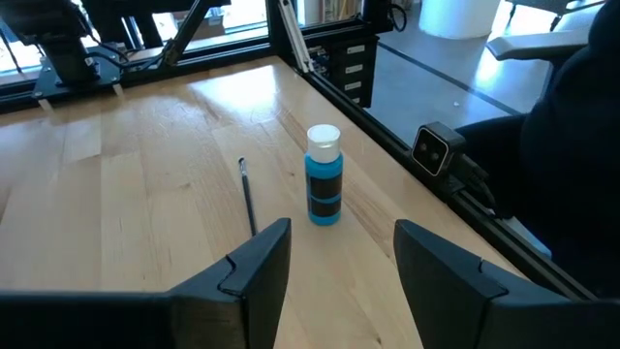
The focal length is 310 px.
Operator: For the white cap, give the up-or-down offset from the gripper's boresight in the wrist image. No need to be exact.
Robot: 1 mm up.
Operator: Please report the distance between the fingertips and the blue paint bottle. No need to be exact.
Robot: Approximately 151 mm.
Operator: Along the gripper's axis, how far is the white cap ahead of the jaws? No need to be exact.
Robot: Approximately 156 mm.
